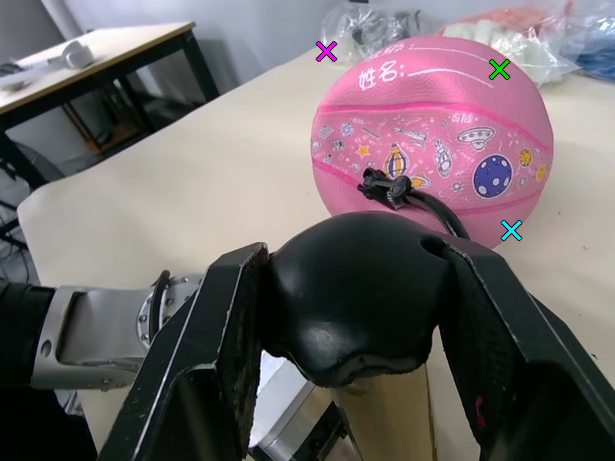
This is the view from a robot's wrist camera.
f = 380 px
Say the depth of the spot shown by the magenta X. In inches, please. It's 29.3 in away.
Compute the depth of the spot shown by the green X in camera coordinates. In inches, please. That's 9.1 in.
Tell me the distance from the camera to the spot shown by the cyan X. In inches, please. Somewhere near 10.4 in.
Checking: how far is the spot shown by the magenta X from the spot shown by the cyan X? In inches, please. Close to 23.7 in.
